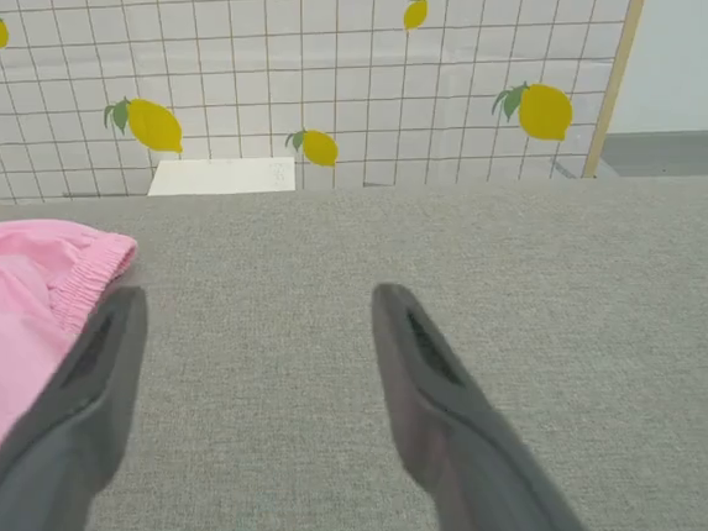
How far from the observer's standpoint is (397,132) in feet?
2.984

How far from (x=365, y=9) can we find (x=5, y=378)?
0.703 metres

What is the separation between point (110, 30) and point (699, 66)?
923mm

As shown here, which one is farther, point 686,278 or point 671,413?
point 686,278

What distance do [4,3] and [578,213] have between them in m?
0.740

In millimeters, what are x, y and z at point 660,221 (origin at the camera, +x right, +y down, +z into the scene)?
(186, -28, 420)

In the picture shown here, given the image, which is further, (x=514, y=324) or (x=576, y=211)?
(x=576, y=211)

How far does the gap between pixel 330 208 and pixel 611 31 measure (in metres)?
0.610

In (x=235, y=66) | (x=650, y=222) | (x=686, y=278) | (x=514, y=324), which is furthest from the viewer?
(x=235, y=66)

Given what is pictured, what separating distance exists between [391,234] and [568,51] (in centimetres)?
59.3

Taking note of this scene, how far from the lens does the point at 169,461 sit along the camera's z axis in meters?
0.251

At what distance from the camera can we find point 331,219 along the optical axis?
41.1cm

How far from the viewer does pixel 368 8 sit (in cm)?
80.0

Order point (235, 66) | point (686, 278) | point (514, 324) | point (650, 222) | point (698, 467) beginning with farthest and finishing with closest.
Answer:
1. point (235, 66)
2. point (650, 222)
3. point (686, 278)
4. point (514, 324)
5. point (698, 467)

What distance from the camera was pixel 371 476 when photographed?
255 mm

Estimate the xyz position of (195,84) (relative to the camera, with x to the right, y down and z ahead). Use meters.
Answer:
(-0.220, -0.254, 0.829)

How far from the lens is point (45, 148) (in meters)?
0.858

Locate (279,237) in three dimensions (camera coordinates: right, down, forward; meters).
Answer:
(-0.048, -0.018, 0.391)

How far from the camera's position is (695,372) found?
0.314 m

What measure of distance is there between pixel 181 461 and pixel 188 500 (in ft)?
0.063

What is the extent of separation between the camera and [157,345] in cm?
30.7

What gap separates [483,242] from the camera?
0.393 meters

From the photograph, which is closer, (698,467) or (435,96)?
(698,467)
